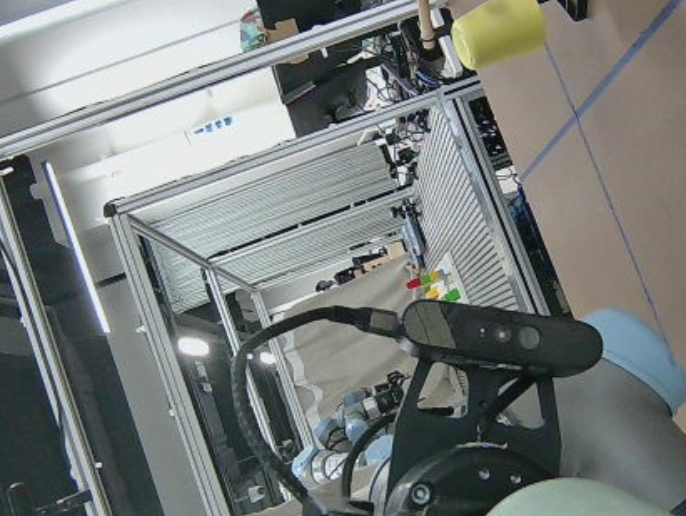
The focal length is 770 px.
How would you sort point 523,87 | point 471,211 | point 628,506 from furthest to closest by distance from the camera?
point 471,211, point 523,87, point 628,506

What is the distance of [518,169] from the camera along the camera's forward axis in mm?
1437

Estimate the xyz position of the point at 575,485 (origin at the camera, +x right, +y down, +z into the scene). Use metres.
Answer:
(0.072, 0.070, 0.234)

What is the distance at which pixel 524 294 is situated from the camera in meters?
2.05

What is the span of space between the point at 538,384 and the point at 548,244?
1095mm

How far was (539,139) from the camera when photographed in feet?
4.04

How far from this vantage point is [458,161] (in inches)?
85.57

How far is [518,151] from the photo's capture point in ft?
4.56

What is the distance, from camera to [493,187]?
2092 mm

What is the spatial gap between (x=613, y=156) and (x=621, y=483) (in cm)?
64.9

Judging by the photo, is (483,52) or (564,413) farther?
(483,52)

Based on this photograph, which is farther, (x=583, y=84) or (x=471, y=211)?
(x=471, y=211)

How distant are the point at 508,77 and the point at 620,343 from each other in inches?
36.46

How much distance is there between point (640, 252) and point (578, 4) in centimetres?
32.5

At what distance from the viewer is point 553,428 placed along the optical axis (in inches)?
13.43

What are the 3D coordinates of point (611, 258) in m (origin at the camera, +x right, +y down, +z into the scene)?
(0.389, 0.000, 1.099)

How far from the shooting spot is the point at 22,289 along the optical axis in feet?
4.75

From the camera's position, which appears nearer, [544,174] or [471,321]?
[471,321]

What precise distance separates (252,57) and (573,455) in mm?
1195

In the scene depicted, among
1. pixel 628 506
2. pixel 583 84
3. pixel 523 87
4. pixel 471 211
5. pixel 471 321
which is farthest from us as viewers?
pixel 471 211

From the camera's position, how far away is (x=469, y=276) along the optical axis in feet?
8.71

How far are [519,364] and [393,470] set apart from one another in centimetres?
7.3

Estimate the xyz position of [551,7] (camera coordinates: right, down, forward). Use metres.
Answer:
(0.269, -0.322, 0.988)
